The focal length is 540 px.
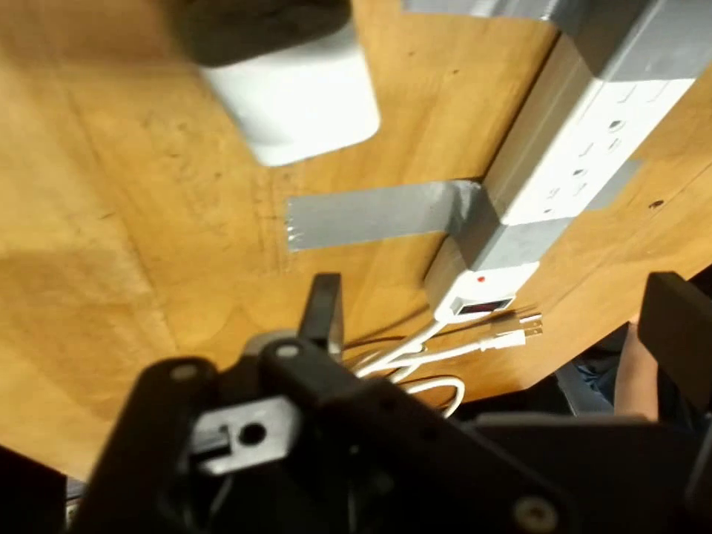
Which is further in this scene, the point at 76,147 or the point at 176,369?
the point at 76,147

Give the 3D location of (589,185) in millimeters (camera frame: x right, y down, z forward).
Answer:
(101, -35, 228)

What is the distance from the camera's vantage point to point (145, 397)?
0.099 m

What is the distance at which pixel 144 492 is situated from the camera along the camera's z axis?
7.9 centimetres

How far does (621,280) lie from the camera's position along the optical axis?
44.4cm

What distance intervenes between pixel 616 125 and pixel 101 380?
12.92 inches

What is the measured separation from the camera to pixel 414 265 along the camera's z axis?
320 mm

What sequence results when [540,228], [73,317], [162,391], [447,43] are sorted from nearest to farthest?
[162,391]
[447,43]
[540,228]
[73,317]

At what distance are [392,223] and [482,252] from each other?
0.047m

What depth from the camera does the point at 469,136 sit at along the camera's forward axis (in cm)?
22.3

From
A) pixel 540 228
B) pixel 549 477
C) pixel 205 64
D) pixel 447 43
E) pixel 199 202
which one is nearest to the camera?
pixel 549 477

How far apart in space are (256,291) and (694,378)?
0.222 meters

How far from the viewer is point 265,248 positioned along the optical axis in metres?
0.264

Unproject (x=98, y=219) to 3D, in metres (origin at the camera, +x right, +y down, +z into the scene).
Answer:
(-0.098, -0.018, 0.217)

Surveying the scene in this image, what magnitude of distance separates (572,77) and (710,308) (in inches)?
3.58

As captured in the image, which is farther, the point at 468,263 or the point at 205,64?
the point at 468,263

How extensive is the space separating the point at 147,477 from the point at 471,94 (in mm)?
170

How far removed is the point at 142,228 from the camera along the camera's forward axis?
0.228m

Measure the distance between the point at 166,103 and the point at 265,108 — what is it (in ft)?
0.153

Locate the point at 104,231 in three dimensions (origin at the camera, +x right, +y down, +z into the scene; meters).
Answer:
(-0.099, -0.014, 0.225)

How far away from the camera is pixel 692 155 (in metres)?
0.285

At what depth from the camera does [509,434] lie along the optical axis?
8.5cm

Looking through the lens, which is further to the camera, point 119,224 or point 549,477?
point 119,224
